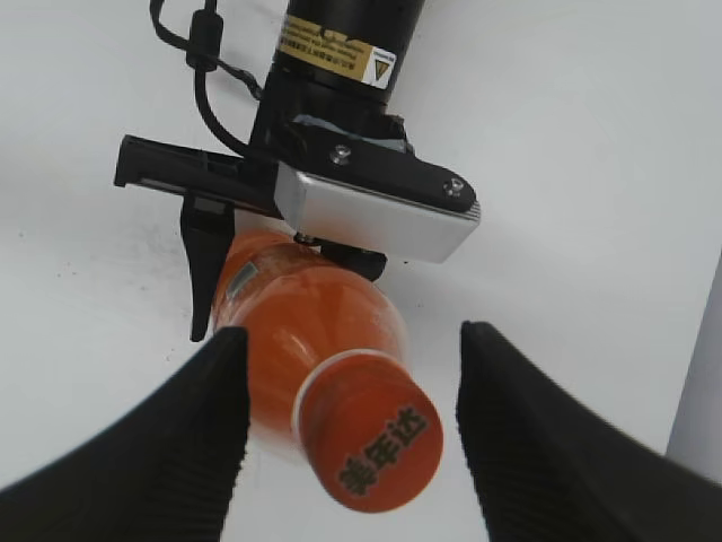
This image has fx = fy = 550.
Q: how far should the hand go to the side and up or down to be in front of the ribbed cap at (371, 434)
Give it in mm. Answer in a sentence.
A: Centering the claw on the ribbed cap at (371, 434) means moving it 2 mm to the right and 6 mm down.
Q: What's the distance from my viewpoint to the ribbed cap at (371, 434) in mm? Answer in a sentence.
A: The ribbed cap at (371, 434) appears at a camera distance of 111 mm.
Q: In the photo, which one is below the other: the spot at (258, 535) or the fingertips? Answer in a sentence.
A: The spot at (258, 535) appears below the fingertips in the photo.
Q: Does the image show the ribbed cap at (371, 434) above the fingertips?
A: No.
